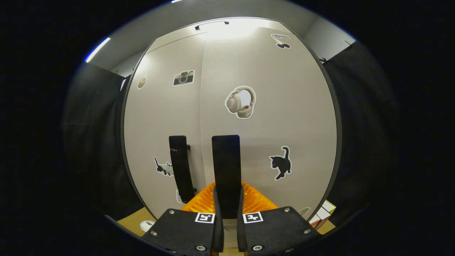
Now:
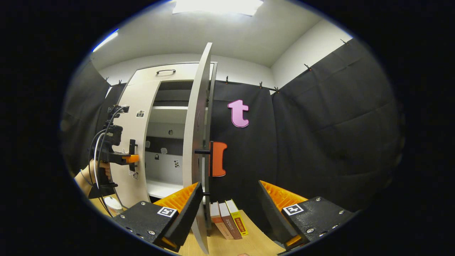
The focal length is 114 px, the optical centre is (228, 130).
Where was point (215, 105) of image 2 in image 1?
hidden
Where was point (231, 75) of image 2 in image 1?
hidden
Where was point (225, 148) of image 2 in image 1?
hidden
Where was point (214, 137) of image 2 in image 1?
hidden
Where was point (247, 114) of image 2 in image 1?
hidden
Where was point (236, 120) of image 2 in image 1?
hidden
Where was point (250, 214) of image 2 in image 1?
hidden
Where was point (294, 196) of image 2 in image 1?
on the gripper
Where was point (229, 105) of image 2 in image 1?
hidden
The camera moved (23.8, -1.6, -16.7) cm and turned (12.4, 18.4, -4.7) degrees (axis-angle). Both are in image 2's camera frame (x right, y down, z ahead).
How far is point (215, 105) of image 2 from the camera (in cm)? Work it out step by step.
In image 1: hidden, so can't triangulate
Depth by eye ≈ 108.7 cm
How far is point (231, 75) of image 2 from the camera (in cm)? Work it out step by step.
In image 1: hidden, so can't triangulate
Depth by eye ≈ 176.7 cm
